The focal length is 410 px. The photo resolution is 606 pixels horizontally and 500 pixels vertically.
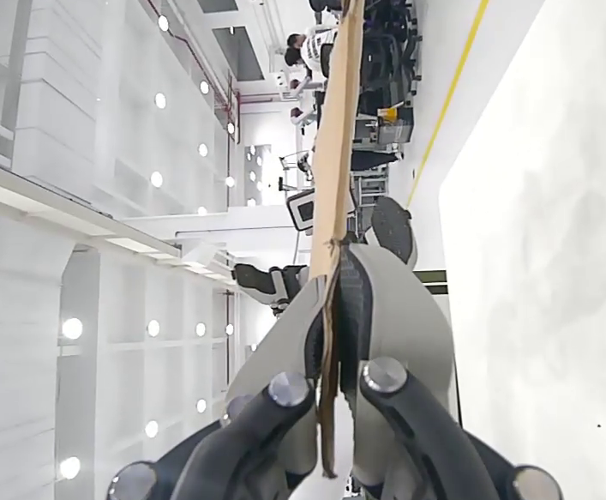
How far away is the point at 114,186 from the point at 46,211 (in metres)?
1.095

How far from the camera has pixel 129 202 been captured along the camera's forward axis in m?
5.408

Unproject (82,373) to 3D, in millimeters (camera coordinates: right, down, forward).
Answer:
(-2444, 1368, 4698)

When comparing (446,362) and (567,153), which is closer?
(446,362)

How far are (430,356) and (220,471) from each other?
53 mm

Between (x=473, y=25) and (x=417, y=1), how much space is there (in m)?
1.285

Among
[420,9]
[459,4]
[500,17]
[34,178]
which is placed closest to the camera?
[500,17]

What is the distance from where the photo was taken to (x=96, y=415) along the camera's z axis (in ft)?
14.962

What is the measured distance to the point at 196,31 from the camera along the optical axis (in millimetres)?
6728

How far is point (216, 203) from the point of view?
712.8 cm

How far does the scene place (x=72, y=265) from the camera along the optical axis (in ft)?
16.892

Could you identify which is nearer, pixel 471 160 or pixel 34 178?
pixel 471 160

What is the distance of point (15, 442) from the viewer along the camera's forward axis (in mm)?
3938

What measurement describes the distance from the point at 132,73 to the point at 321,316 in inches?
253.89

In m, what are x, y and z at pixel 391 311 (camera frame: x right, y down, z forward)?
(0.022, 0.015, 0.100)

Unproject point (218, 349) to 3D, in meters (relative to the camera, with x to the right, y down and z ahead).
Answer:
(-1.422, 1.658, 6.957)

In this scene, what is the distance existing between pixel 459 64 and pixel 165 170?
4.828 m

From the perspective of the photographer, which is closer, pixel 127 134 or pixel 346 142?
pixel 346 142

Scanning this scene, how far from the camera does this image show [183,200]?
6520 millimetres

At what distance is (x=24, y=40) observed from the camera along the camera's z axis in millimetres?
4457

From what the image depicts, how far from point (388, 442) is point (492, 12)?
2.292m

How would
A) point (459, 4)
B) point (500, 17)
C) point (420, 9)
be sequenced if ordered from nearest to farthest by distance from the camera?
point (500, 17), point (459, 4), point (420, 9)

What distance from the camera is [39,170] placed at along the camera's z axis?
436.6cm
